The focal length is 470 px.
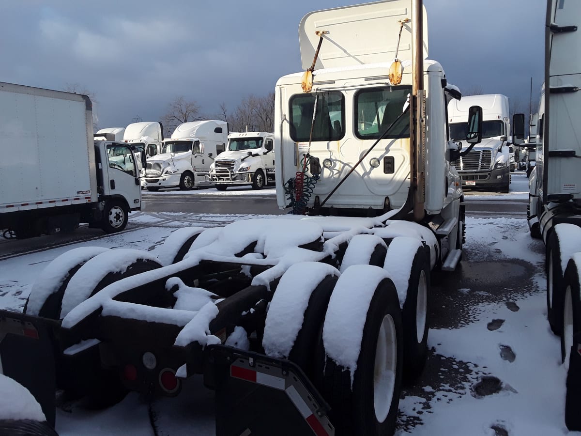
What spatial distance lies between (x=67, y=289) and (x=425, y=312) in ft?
9.47

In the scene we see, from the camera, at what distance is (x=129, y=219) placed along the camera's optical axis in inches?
571

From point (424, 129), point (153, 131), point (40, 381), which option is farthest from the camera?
point (153, 131)

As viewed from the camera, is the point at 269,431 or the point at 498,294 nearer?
the point at 269,431

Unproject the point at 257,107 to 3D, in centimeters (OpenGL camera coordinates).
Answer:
(-526, 1772, -7519)

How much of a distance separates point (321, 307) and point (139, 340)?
104 cm

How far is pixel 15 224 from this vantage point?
9617mm

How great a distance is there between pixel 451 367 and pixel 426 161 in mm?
2535

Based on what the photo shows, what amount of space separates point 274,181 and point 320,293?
77.0 ft

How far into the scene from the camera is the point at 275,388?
7.09ft

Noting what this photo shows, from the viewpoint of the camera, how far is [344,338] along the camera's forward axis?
2.39m

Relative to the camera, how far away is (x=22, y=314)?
266 cm

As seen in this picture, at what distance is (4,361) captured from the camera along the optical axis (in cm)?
275

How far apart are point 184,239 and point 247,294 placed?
1788 millimetres

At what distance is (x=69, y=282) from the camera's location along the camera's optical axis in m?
3.12

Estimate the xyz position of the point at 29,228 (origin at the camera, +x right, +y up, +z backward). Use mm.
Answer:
(-5553, -232, -9938)

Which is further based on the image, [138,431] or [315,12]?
[315,12]

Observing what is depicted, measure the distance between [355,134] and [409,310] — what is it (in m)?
2.95

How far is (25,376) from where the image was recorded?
2680 mm

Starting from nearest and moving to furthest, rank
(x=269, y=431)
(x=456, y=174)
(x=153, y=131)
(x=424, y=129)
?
(x=269, y=431) < (x=424, y=129) < (x=456, y=174) < (x=153, y=131)

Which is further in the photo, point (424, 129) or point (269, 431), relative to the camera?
point (424, 129)

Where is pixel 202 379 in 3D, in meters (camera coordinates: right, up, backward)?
(-0.68, -1.25, -3.61)

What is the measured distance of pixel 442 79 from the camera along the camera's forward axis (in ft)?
18.3
